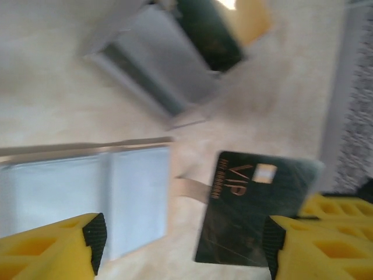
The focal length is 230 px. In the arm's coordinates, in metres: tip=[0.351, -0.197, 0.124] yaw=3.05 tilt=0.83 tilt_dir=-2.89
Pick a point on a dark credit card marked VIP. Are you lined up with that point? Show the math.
Dark credit card marked VIP: at (256, 216)
Spot straight below the gripper: (78, 167)
Gap right in the picture ≈ 0.052 m
Gap up in the picture ≈ -0.014 m
Picture right, in the arm's axes = (cos(yaw), sin(yaw)) = (cos(3.05), sin(3.05)) = (-0.996, 0.091)
Picture up, in the arm's axes = (-sin(yaw), cos(yaw)) = (-0.091, -0.996)
Move = gap right × picture right + gap up × picture up = 0.052 × (-0.996, 0.091) + (-0.014) × (-0.091, -0.996) = (-0.051, 0.019) m
New position = tip + move = (0.351, -0.197) + (-0.051, 0.019) = (0.300, -0.178) m
Length of the move = √((-0.051)² + 0.019²) = 0.054 m
Lined up (within 0.02 m)? 0.054 ≥ 0.02, so no
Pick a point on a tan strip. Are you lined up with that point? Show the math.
Tan strip: at (189, 188)
Spot straight below the gripper: (78, 167)
Gap right in the picture ≈ 0.120 m
Gap up in the picture ≈ -0.051 m
Picture right, in the arm's axes = (cos(yaw), sin(yaw)) = (cos(3.05), sin(3.05)) = (-0.996, 0.091)
Picture up, in the arm's axes = (-sin(yaw), cos(yaw)) = (-0.091, -0.996)
Move = gap right × picture right + gap up × picture up = 0.120 × (-0.996, 0.091) + (-0.051) × (-0.091, -0.996) = (-0.115, 0.062) m
New position = tip + move = (0.351, -0.197) + (-0.115, 0.062) = (0.236, -0.135) m
Length of the move = √((-0.115)² + 0.062²) = 0.131 m
Lined up (within 0.02 m)? 0.131 ≥ 0.02, so no
